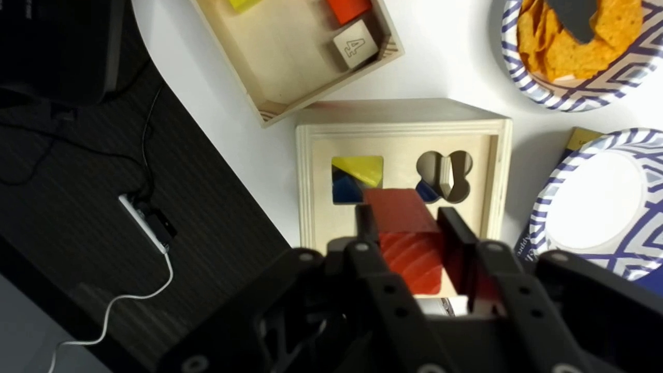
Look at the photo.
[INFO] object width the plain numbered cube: 3.0 centimetres.
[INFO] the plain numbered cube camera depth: 32.7 centimetres.
